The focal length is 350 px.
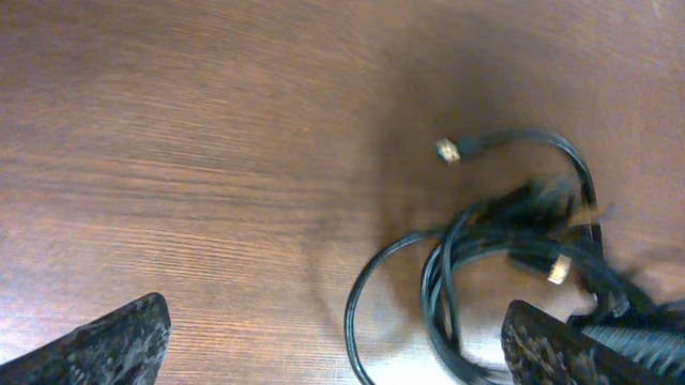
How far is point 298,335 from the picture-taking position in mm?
217

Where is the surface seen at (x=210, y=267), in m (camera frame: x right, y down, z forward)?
(-0.078, 0.044, 0.204)

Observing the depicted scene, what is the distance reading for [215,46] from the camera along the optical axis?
8.04 inches

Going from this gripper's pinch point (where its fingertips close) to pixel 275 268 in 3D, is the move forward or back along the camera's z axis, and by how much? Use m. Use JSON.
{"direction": "forward", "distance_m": 0.118}

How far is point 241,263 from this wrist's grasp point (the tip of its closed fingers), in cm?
12.9

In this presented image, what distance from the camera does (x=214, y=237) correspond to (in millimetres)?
205

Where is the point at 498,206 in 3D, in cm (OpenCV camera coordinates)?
(11.3, 1.0, 25.2)

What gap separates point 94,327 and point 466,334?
9.30 inches

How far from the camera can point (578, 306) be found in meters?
0.27

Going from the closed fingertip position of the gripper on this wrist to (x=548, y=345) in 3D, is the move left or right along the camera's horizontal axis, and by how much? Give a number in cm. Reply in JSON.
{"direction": "right", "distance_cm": 4.7}

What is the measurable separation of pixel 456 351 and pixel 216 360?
0.508 ft

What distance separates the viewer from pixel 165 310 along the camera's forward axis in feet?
0.30

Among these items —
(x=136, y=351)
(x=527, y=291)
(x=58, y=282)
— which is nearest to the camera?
(x=136, y=351)

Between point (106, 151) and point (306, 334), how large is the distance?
0.16m

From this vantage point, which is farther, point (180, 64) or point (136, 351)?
point (180, 64)

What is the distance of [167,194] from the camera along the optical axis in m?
0.20

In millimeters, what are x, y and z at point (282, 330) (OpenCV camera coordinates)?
(-38, 85, 215)

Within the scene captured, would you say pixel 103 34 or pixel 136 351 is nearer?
pixel 136 351

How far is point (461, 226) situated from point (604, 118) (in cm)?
15.9

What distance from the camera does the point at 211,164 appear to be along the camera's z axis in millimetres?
204

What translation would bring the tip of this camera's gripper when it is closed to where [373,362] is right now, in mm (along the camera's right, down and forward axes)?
(20, 78, 135)

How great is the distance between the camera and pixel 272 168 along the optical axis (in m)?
0.21

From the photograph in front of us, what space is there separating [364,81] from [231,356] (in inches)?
7.49

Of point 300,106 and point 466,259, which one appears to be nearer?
point 300,106

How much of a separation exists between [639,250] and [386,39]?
0.27 m

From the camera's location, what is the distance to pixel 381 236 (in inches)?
9.09

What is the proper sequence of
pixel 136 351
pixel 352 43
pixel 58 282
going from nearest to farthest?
pixel 136 351
pixel 58 282
pixel 352 43
